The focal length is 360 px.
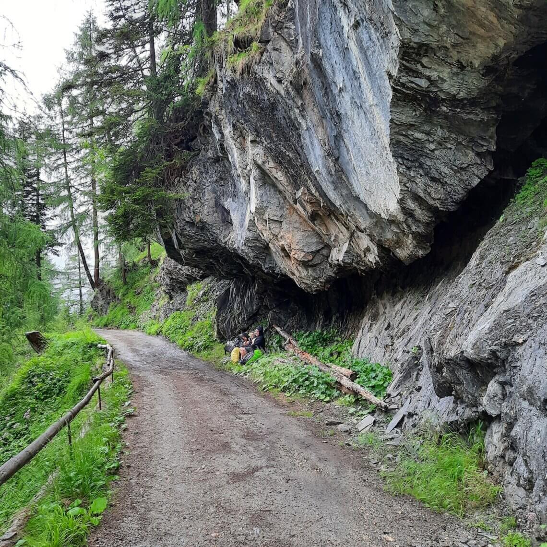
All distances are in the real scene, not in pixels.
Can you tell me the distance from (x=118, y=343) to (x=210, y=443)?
47.6 ft

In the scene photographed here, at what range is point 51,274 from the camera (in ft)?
48.4

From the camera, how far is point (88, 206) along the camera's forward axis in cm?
2614

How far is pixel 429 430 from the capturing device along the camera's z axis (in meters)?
5.45

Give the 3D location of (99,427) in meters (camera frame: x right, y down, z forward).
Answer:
(-3.32, 2.93, 6.78)

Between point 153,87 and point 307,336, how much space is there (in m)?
11.9

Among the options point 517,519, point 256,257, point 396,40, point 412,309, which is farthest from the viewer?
point 256,257

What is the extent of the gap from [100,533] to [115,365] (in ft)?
32.3

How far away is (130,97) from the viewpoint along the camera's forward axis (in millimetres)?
15203

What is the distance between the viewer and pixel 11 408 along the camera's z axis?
37.2 ft

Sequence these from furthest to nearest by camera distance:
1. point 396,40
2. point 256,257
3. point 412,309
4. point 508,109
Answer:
point 256,257, point 412,309, point 508,109, point 396,40

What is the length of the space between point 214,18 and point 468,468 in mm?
17158

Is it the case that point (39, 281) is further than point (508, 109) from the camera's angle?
Yes

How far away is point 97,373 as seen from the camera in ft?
39.5

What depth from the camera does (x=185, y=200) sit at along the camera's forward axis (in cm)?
1538

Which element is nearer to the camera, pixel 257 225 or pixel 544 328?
pixel 544 328

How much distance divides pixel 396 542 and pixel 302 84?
26.7 feet

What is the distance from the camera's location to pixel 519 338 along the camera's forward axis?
3.94m

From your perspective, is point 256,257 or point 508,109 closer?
point 508,109

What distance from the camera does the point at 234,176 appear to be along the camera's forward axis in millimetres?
13688

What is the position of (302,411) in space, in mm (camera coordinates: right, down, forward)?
(655, 3113, 8023)

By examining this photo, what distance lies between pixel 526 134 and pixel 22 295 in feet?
42.6

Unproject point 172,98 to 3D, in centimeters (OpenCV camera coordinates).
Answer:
(-425, -736, 1497)
